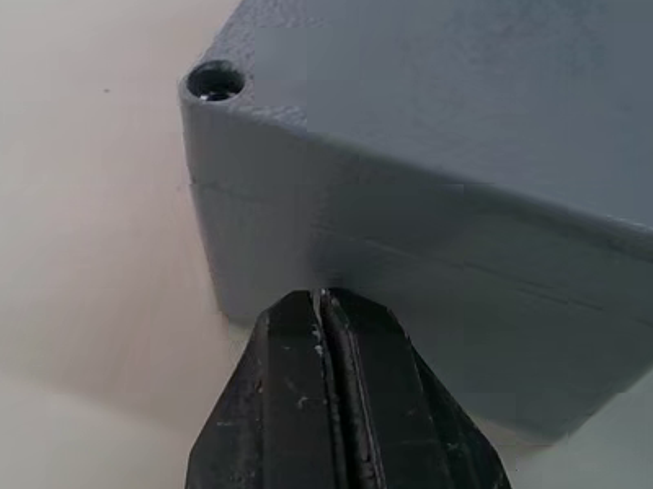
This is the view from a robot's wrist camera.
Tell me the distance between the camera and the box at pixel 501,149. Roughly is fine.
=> 8 cm
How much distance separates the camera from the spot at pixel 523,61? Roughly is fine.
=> 9 cm
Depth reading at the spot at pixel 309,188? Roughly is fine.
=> 8 cm
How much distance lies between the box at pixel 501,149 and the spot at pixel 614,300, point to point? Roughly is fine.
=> 2 cm
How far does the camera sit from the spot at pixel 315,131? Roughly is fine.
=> 8 cm
